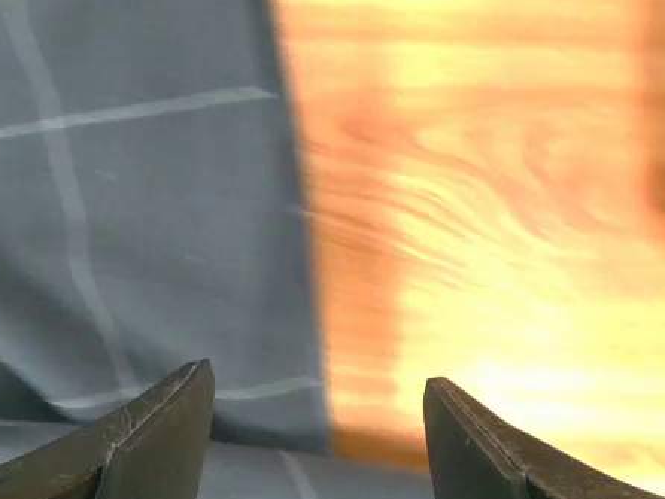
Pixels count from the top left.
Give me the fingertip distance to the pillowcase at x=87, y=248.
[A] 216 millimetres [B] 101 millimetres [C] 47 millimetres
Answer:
B
